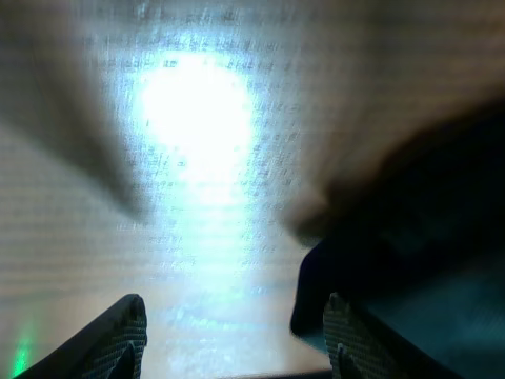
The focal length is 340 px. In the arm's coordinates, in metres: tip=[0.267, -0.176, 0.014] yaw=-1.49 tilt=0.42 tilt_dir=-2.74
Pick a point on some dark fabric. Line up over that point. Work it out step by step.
Dark fabric: pixel (445, 253)
Going straight down, the gripper lands at: (222, 232)
Error right in the image ~ 0.065 m
Error up in the image ~ 0.006 m (as if seen from straight overhead; perspective puts the point's pixel below the landing spot)
Image right, in the arm's axes = (cos(yaw), sin(yaw)) = (cos(-1.49), sin(-1.49)) = (0.081, -0.997)
Image up, in the arm's axes = (-sin(yaw), cos(yaw)) = (0.997, 0.081)
Move = error right * image right + error up * image up = 0.065 * (0.081, -0.997) + 0.006 * (0.997, 0.081) = (0.011, -0.064) m
New position = tip + move = (0.267, -0.176) + (0.011, -0.064) = (0.278, -0.240) m
Length of the move = sqrt(0.011**2 + (-0.064)**2) = 0.065 m
Lined up before the move (within 0.02 m)? 0.065 >= 0.02, so no
